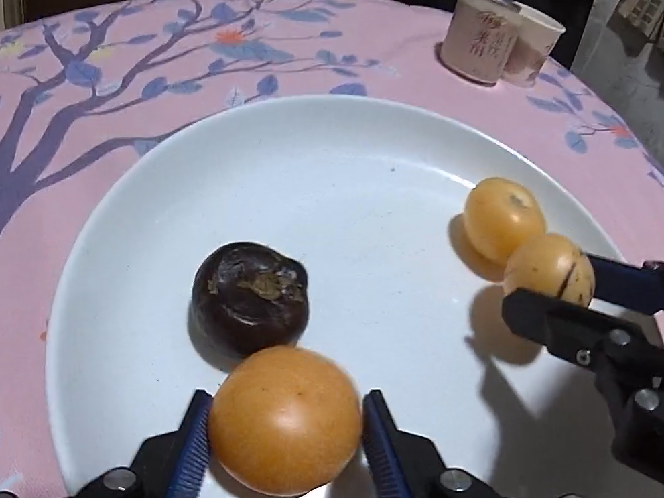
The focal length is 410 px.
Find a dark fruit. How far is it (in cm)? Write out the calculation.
Location: (250, 299)
Opposite edges: (196, 274), (305, 327)
Apparent span = √((305 − 196)² + (327 − 274)²) = 121 px
Actual span ≈ 3.9 cm
Distance = focal length × actual span ÷ apparent span = 410 × 3.9 ÷ 121 = 13.2 cm
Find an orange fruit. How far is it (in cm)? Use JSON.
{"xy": [285, 429], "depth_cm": 9.8}
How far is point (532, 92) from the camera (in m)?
0.343
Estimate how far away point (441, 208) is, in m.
0.200
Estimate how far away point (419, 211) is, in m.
0.197
